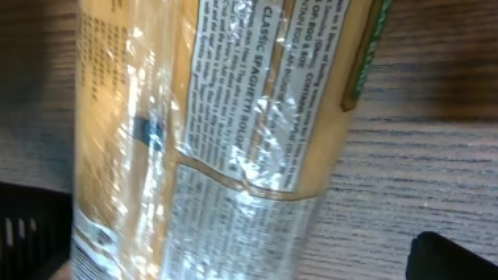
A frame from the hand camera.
Where is the printed label seen at (233,3) relative to my fingertips, in my own frame?
0.2 inches right / 2.1 inches up / 0.3 inches forward
